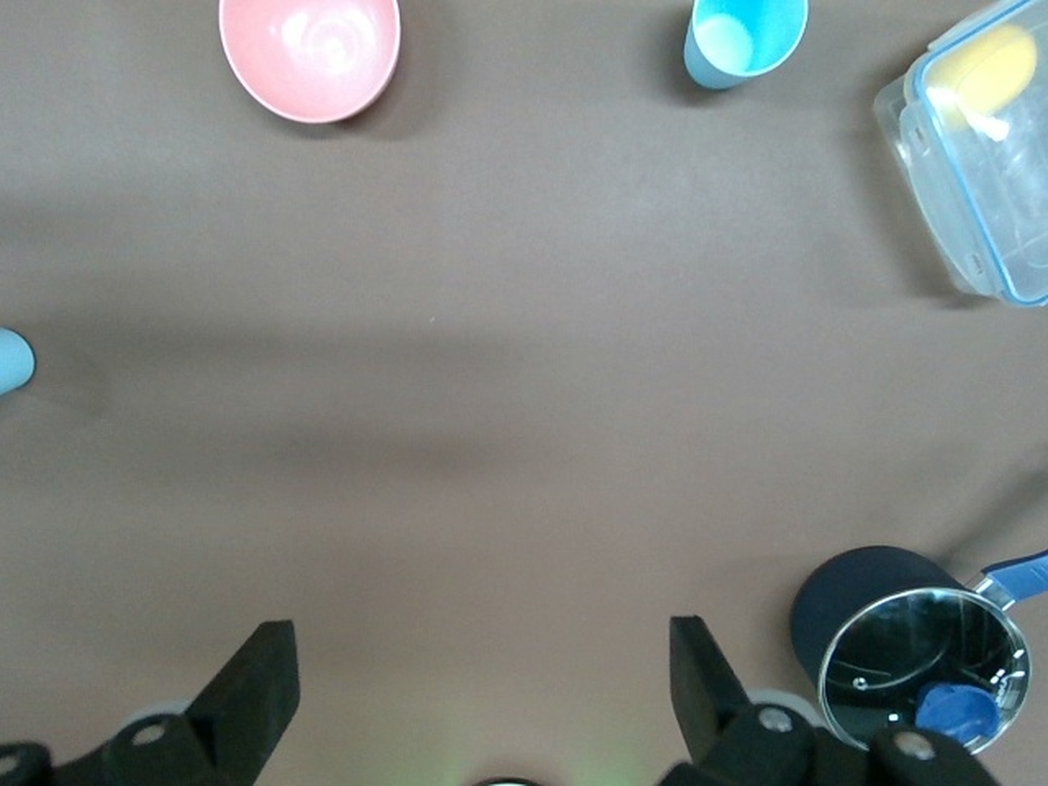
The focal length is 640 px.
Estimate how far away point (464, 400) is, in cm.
57.4
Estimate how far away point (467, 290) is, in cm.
55.3
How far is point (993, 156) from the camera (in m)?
0.46
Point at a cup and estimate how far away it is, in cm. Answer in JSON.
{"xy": [17, 352], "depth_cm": 55.7}
